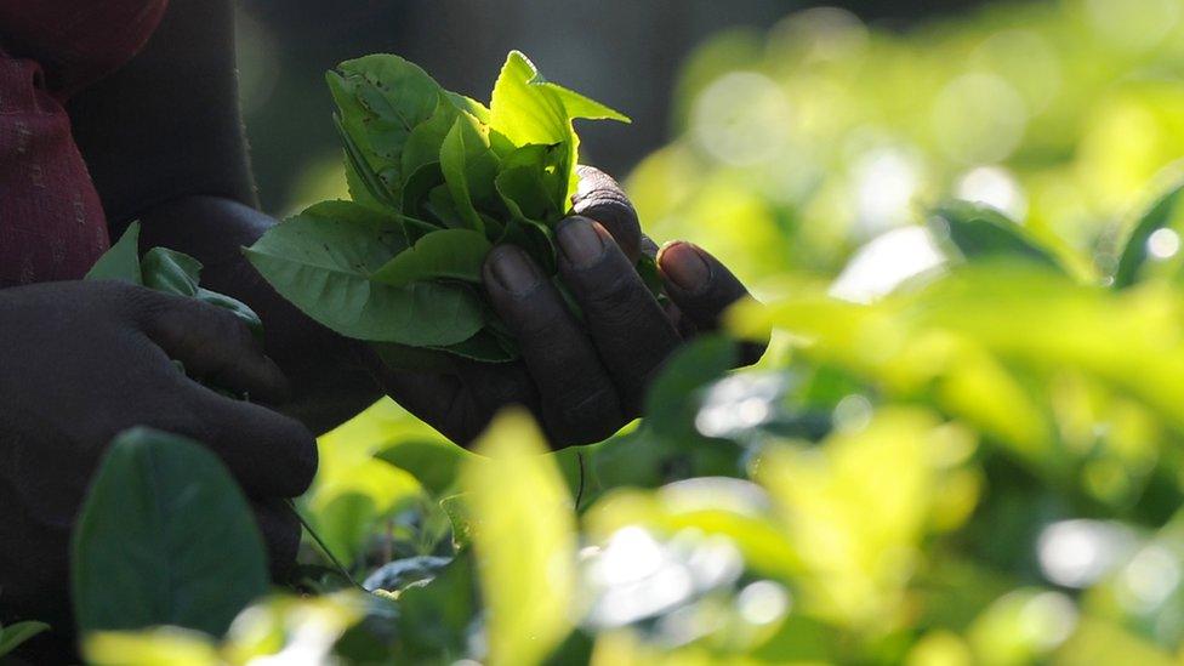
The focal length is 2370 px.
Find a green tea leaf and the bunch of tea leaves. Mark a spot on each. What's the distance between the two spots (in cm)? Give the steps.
Green tea leaf: at (346, 286), depth ≈ 80.1 cm
Bunch of tea leaves: at (431, 208), depth ≈ 82.1 cm
Offset across the image ≈ 3.9 cm
Depth offset = 82.1 - 80.1 = 2.0 cm
Straight-line distance = √(offset across the image² + depth offset²) = √(3.9² + 2.0²) = 4.4 cm
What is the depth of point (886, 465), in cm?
54.8
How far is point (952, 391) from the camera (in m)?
0.571
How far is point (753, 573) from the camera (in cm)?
56.8
